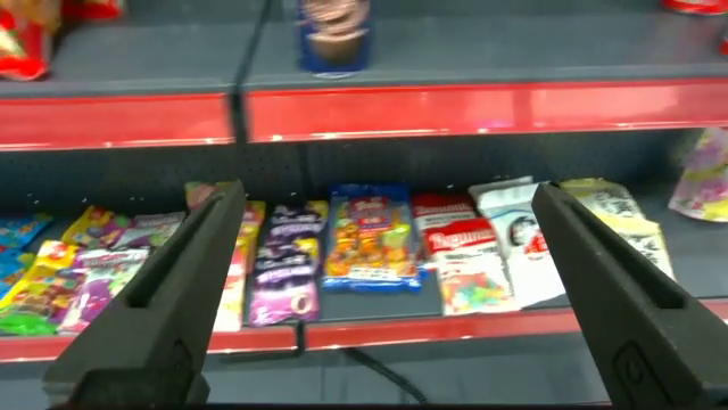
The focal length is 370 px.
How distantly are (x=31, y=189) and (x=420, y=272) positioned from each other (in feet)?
2.587

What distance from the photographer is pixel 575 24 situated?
38.5 cm

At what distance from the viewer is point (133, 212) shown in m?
0.792

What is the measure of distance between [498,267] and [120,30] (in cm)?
61.7

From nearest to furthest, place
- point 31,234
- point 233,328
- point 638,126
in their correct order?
point 638,126
point 233,328
point 31,234

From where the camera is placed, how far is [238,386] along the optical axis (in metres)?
0.909

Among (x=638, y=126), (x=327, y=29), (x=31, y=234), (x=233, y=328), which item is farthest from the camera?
(x=31, y=234)

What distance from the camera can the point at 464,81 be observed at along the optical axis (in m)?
0.301

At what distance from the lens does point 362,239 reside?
2.210 ft

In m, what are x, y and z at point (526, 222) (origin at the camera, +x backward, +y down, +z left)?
(-0.685, 0.018, -0.298)

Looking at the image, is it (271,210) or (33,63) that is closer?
(33,63)

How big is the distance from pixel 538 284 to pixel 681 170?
18.26 inches

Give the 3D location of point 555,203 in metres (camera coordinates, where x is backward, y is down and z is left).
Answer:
(-0.112, -0.003, -0.058)

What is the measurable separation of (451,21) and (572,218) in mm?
354

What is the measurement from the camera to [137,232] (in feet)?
2.393

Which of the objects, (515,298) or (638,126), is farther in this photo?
(515,298)

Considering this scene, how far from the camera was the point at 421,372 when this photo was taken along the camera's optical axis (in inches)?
36.89

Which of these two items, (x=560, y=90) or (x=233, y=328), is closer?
(x=560, y=90)

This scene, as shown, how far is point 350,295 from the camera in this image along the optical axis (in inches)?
24.89

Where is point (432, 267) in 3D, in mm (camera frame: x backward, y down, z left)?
(-662, 96, -123)

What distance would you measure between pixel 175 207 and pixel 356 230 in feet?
1.325

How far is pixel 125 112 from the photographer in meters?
0.299

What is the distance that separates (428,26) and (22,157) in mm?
786
